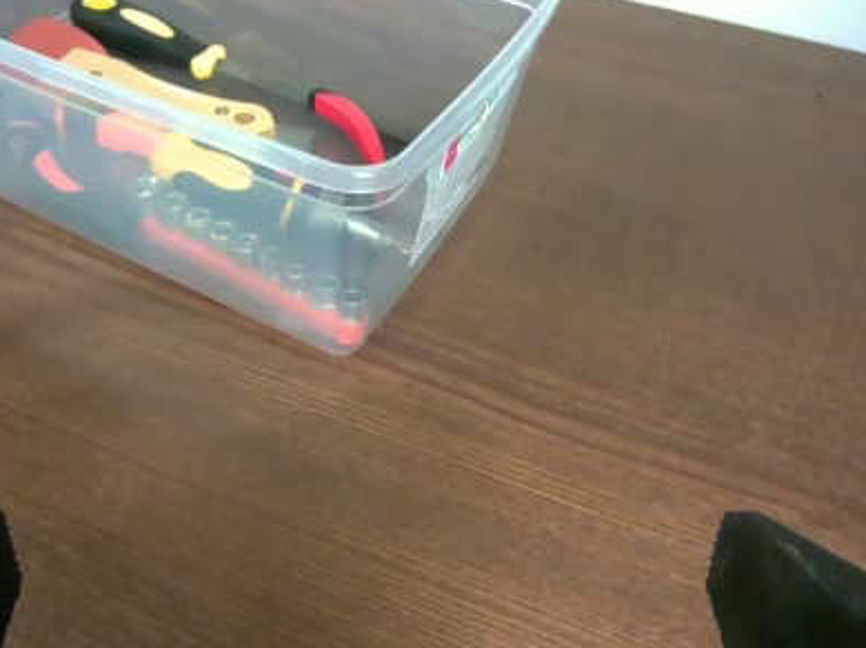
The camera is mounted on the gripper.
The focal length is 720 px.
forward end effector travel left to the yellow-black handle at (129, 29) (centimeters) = 37
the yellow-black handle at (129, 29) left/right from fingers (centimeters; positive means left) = 14
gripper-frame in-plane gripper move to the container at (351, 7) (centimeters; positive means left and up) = (1, 5)
